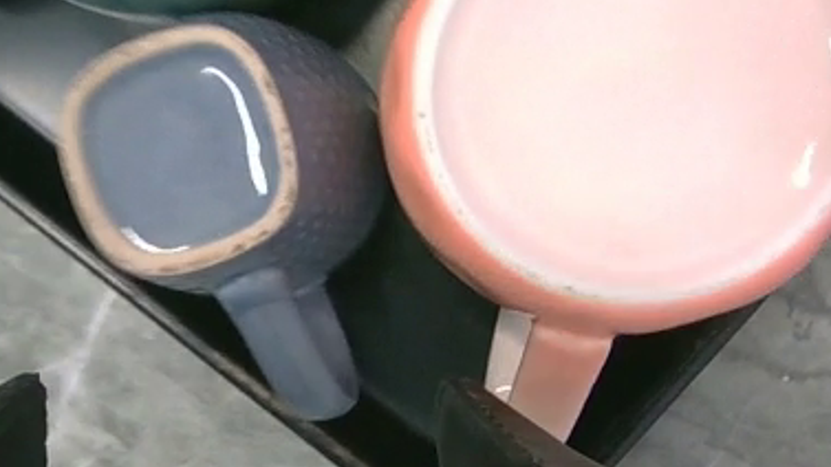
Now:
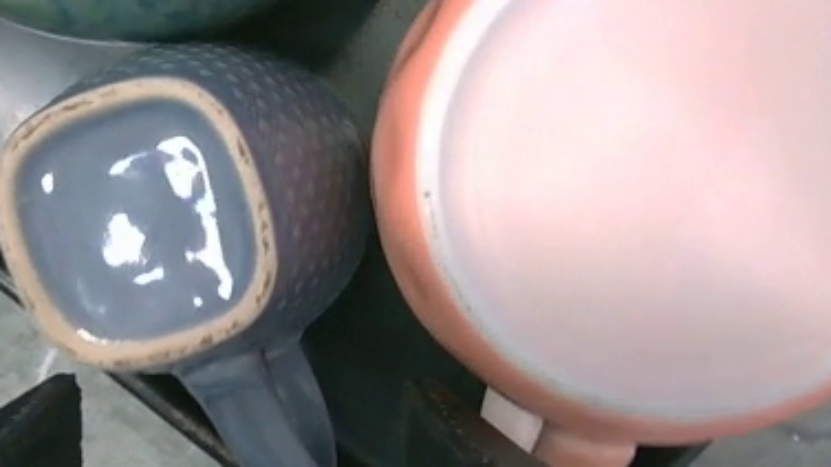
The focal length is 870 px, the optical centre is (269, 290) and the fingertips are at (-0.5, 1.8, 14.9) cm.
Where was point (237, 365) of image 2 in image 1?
[265, 280]
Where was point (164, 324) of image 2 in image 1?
[202, 235]
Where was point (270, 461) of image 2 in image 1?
[295, 382]
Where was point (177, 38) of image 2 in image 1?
[213, 9]
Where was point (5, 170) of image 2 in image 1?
[70, 107]
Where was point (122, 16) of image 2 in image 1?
out of view
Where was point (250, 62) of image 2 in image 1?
[275, 25]
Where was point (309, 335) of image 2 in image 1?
[333, 282]
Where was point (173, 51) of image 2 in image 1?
[210, 14]
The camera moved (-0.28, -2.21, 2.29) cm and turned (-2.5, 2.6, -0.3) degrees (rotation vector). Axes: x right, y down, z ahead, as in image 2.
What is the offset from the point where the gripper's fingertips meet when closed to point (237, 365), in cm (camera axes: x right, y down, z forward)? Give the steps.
Same point in image 1: (265, 280)
Lens distortion: small
Corrected for the turn = (265, 280) rotated by (2.5, -2.6, 0.3) degrees = (226, 242)
Parallax in y = 242 - 365 = -123 px
Pixels from centre = 242 - 290 = -48 px
Depth = (focal length × move down - pixels from centre × move ahead) / parallax = (870 × (-2.21) - (-48) × 2.29) / (-123) = (-1922.7 - (-109.92)) / (-123) = -1812.78 / (-123) = 14.7 cm
Right of the camera = (x - centre x) × depth / focal length = (237 - 269) × 14.7 / 870 = -0.5 cm
Down from the camera = (y - centre y) × depth / focal length = (365 - 290) × 14.7 / 870 = 1.3 cm
From the fingertips = (right, down, depth) - fingertips = (-0.5, 1.3, 14.7) - (-0.5, 1.8, 14.9) = (0.0, -0.5, -0.2) cm
Between the fingers? yes
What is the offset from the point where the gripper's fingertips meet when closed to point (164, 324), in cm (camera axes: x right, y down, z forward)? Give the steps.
Same point in image 1: (202, 235)
Lens distortion: small
Corrected for the turn = (202, 235) rotated by (2.5, -2.6, 0.3) degrees = (162, 196)
Parallax in y = 196 - 324 = -128 px
Pixels from centre = 196 - 290 = -94 px
Depth = (focal length × move down - pixels from centre × move ahead) / parallax = (870 × (-2.21) - (-94) × 2.29) / (-128) = (-1922.7 - (-215.26)) / (-128) = -1707.44 / (-128) = 13.3 cm
Right of the camera = (x - centre x) × depth / focal length = (164 - 269) × 13.3 / 870 = -1.6 cm
Down from the camera = (y - centre y) × depth / focal length = (324 - 290) × 13.3 / 870 = 0.5 cm
From the fingertips = (right, down, depth) - fingertips = (-1.6, 0.5, 13.3) - (-0.5, 1.8, 14.9) = (-1.1, -1.3, -1.6) cm
Between the fingers? no
